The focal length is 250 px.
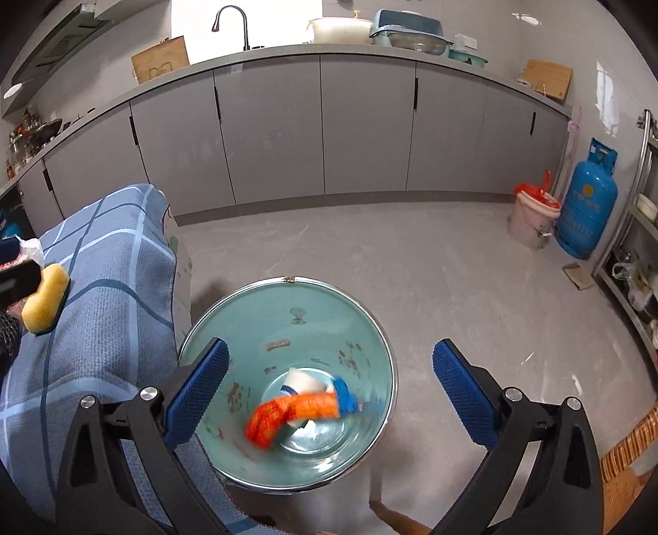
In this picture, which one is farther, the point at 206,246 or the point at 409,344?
the point at 206,246

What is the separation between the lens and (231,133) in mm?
883

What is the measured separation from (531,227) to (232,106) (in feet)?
4.59

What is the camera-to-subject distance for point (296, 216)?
1.15 metres

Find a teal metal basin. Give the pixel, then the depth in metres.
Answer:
[288, 317], 0.318 metres

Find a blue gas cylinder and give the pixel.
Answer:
(588, 206)

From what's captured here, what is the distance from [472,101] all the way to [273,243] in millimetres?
1148

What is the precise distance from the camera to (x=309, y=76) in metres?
0.77

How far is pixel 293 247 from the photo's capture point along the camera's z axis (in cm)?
99.3

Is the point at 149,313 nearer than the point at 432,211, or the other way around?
the point at 149,313

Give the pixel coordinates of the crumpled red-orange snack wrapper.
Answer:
[284,414]

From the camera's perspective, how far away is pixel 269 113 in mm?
855

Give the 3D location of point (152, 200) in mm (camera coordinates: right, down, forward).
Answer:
(-343, -136, 391)

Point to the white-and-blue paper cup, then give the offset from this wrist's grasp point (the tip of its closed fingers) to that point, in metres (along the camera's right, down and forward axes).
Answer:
[306,381], offset (-0.036, 0.137, 0.243)

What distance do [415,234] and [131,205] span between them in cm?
100.2

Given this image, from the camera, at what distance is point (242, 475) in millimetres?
159

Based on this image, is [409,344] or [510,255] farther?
[510,255]

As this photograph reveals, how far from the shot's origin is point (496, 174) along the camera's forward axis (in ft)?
3.72

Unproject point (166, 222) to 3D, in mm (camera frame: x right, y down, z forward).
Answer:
(-352, -103, 460)

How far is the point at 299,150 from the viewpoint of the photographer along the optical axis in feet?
3.23

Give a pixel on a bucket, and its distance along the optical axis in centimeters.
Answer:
(533,218), 85.6 centimeters

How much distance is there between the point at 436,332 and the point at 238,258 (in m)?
0.76
